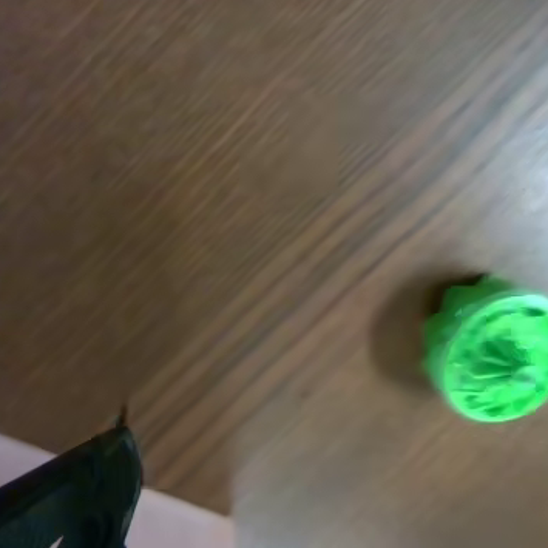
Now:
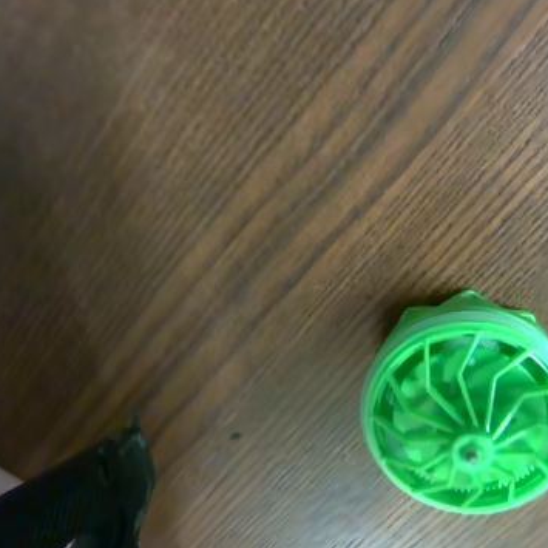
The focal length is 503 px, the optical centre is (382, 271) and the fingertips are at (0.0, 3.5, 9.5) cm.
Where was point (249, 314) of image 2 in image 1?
[331, 295]
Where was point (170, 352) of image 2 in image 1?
[256, 329]
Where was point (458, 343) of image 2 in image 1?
[509, 310]
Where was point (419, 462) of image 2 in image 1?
[480, 389]
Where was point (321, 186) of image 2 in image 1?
[405, 197]
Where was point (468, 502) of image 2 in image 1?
[502, 413]
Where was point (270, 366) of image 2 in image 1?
[343, 334]
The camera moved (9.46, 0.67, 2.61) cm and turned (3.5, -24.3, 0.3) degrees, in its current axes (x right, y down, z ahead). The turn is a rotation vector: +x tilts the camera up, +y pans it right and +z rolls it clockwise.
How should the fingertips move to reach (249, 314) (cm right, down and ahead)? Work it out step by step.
Match in image 1: (331, 295)
Lens distortion: small
With the camera's turn undone = (331, 295) rotated by (-3.5, 24.3, -0.3) degrees = (551, 328)
Parallax in x = 551 - 249 = 302 px
Pixels from centre = 551 - 382 = 169 px
Depth = (focal length * move right - pixels from centre * move ahead) / parallax = (503 * 9.46 - 169 * 2.61) / 302 = (4758.38 - 441.09) / 302 = 4317.29 / 302 = 14.3 cm
Right of the camera = (x - centre x) * depth / focal length = (249 - 382) * 14.3 / 503 = -3.8 cm
Down from the camera = (y - centre y) * depth / focal length = (314 - 271) * 14.3 / 503 = 1.2 cm
From the fingertips = (right, down, depth) - fingertips = (-3.8, 1.2, 14.3) - (0.0, 3.5, 9.5) = (-3.8, -2.3, 4.8) cm
Is that point where the fingertips would close? no
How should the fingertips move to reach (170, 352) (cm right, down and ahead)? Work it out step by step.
Match in image 1: (256, 329)
Lens distortion: small
With the camera's turn undone = (256, 329) rotated by (-3.5, 24.3, -0.3) degrees = (473, 360)
Parallax in x = 473 - 170 = 303 px
Pixels from centre = 473 - 382 = 91 px
Depth = (focal length * move right - pixels from centre * move ahead) / parallax = (503 * 9.46 - 91 * 2.61) / 303 = (4758.38 - 237.51) / 303 = 4520.87 / 303 = 14.9 cm
Right of the camera = (x - centre x) * depth / focal length = (170 - 382) * 14.9 / 503 = -6.3 cm
Down from the camera = (y - centre y) * depth / focal length = (352 - 271) * 14.9 / 503 = 2.4 cm
From the fingertips = (right, down, depth) - fingertips = (-6.3, 2.4, 14.9) - (0.0, 3.5, 9.5) = (-6.3, -1.1, 5.4) cm
Is that point where the fingertips would close? no
